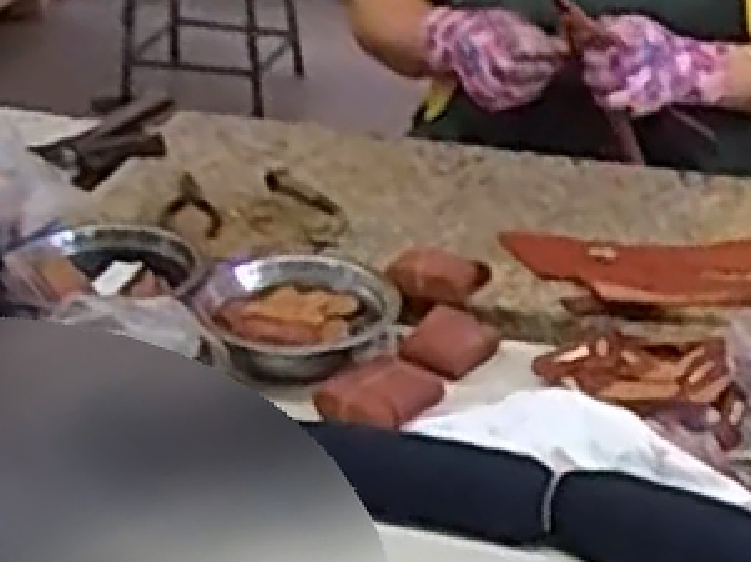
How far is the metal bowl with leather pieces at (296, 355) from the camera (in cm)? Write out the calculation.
Endpoints: (191, 303), (400, 303)
Actual size ≈ 15.3 cm
Size in the image = 400 - 191 = 209 px
Focal length ≈ 1550 px
Depth = focal length * actual size / size in the image = 1550 * 15.3 / 209 = 113.5 cm
